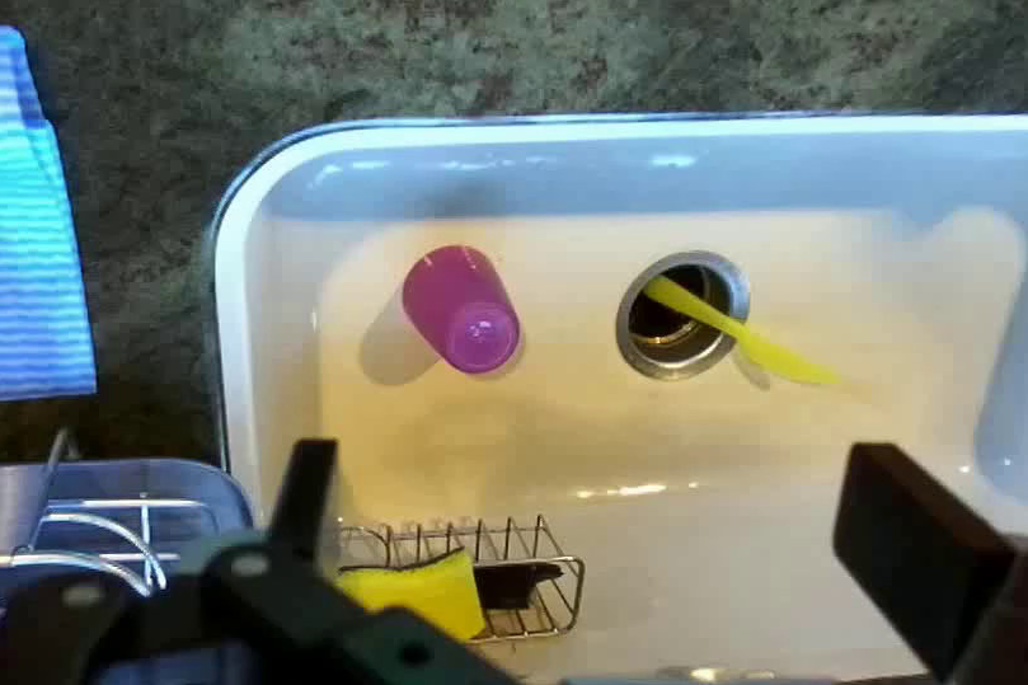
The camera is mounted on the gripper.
The drain, as compared with the purple cup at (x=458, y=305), is found further to the right in the image.
Left/right direction to push the yellow sponge to the drain: right.
The way the yellow sponge must go, vertically in the frame, to land at the drain is up.
Vertical direction in the photo, the yellow sponge to the purple cup: up.
